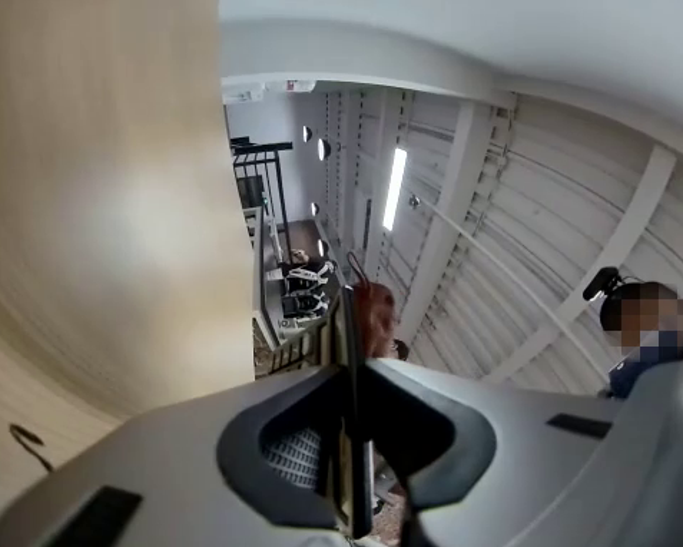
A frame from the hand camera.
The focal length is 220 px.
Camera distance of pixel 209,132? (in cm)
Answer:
42 cm.
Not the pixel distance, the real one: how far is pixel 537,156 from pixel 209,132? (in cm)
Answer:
226 cm.
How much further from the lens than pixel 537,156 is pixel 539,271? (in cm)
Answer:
27 cm.
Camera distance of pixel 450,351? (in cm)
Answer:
296 cm.
